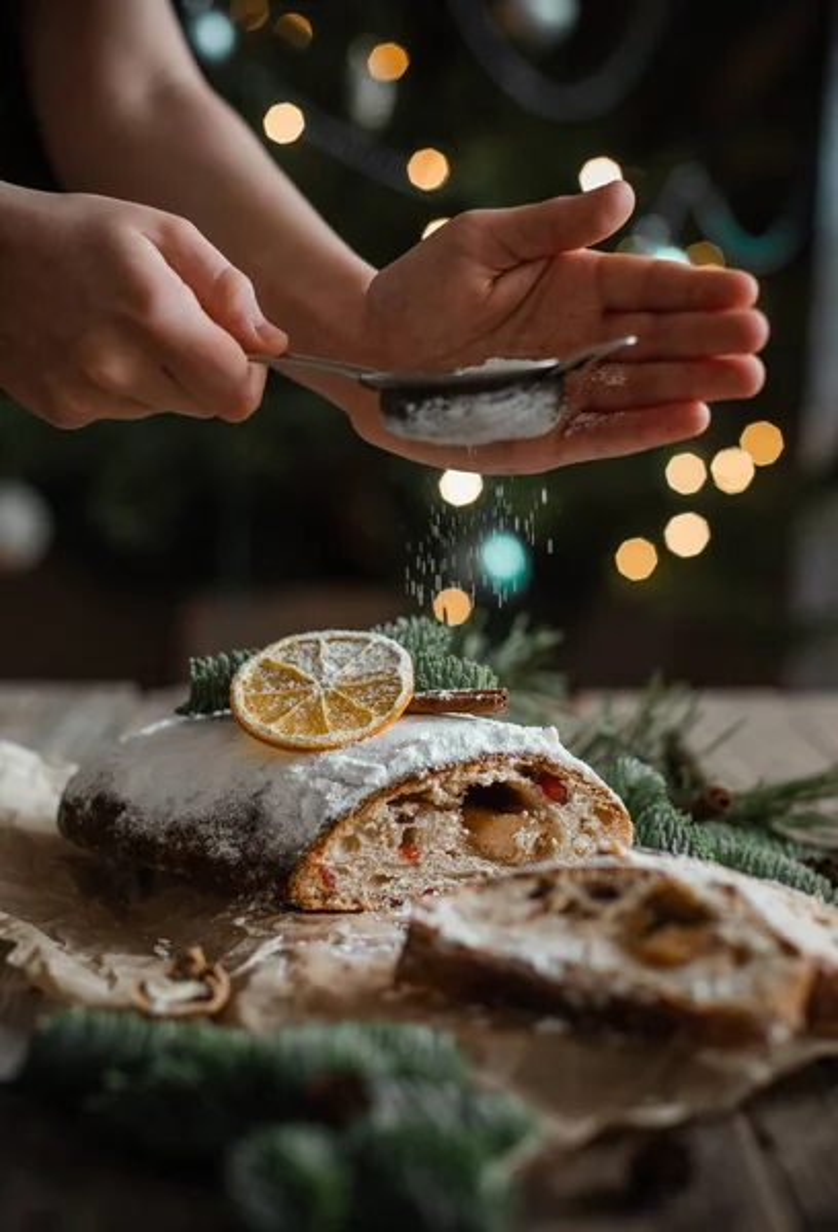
Need depth of the dried orange slice at (323,688) from the camera. I need it in cm. Don't use digits.
seventy-five centimetres
What's the camera depth reading for the sliced stollen at (344,810) in cm? Don't use digits.
seventy-two centimetres
For my depth test, please say which of the spot at (426,1054) and the spot at (323,849) is the farther object.
the spot at (323,849)
Along the viewing direction, how far away is the spot at (52,1054) in cm? Don't use digits.
fifty-eight centimetres
How far does the camera sit from the spot at (72,871) in cm? Don't use digits.
eighty centimetres
how far apart the sliced stollen at (344,810) and the dried orange slice at (323,688)
I need it in cm. Don't use digits.
five centimetres
